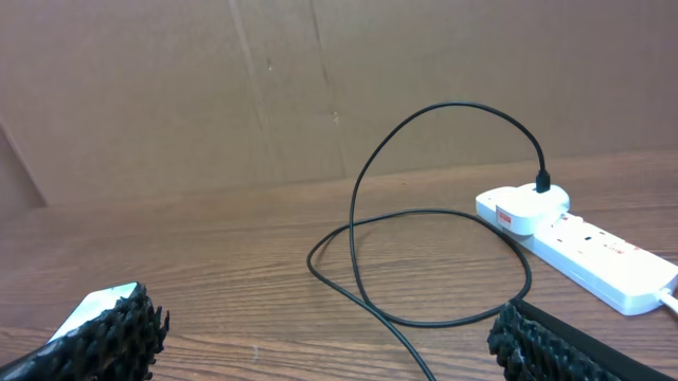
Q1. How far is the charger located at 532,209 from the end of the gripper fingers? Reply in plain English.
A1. The charger located at 532,209 is located 13 inches from the end effector's fingertips.

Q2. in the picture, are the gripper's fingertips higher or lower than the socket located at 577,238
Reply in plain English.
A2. In the picture, the gripper's fingertips appear lower than the socket located at 577,238.

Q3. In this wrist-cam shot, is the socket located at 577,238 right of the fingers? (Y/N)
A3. Y

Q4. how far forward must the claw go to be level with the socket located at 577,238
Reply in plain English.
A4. For the fingertips to be even with the socket located at 577,238, the arm must advance 9 inches.

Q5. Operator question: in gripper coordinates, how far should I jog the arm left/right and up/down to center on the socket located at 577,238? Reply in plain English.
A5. Aligning the claw with the socket located at 577,238 in the gripper's frame takes 9 inches right and 5 inches down.

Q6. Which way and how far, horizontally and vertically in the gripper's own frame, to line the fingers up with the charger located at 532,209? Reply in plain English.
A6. To line the gripper up with the charger located at 532,209 in its own frame, it should move 8 inches right and 4 inches down.

